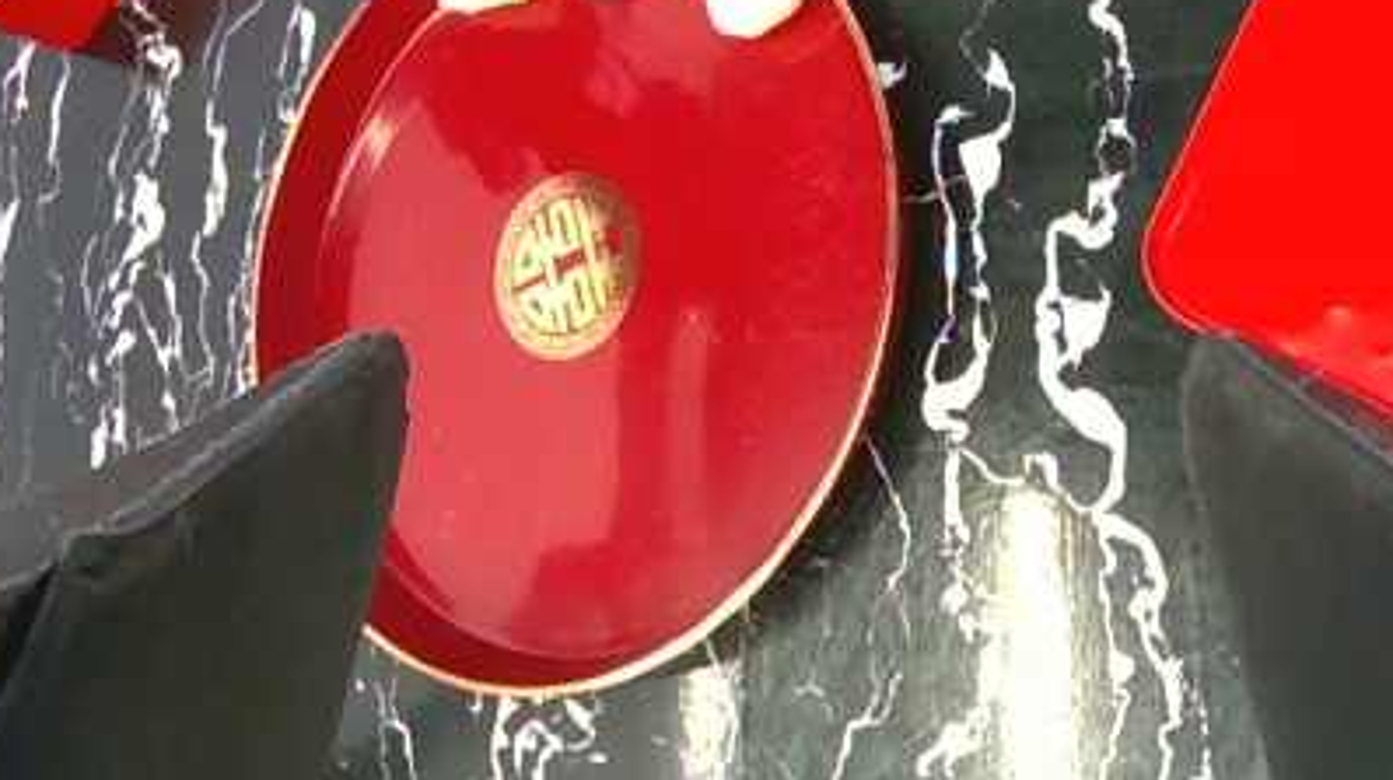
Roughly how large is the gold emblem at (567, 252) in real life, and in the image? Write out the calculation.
True span ~ 6.9 cm
Opposite edges: (567, 176), (567, 358)
Apparent span = 358 - 176 = 182 px
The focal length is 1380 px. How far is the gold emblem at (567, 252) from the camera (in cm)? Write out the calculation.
Depth = focal length * true span / apparent span = 1380 * 6.9 / 182 = 52.3 cm
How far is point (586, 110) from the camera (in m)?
0.523
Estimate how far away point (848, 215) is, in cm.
45.1
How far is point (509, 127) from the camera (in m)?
0.544
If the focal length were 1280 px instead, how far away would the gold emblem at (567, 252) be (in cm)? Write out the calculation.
Depth = focal length * true span / apparent span = 1280 * 6.9 / 182 = 48.5 cm
